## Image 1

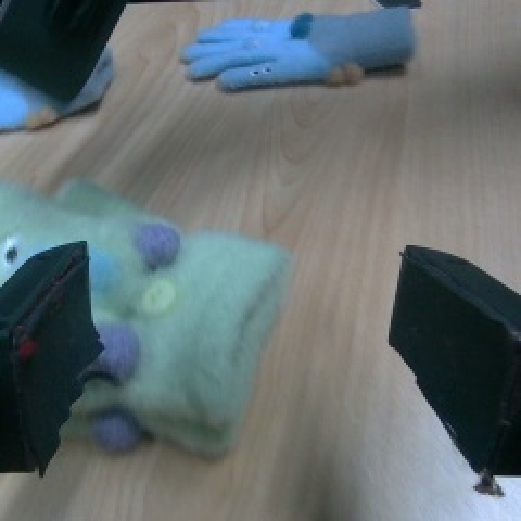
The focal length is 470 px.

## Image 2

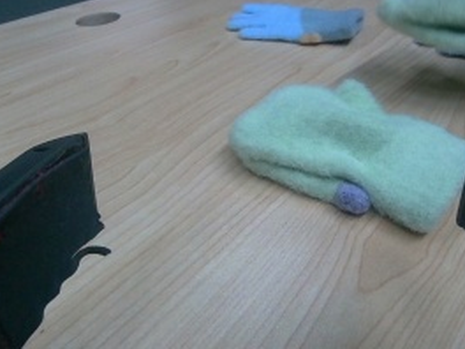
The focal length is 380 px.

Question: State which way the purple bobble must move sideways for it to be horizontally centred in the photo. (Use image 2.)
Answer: left

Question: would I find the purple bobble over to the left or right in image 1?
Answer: left

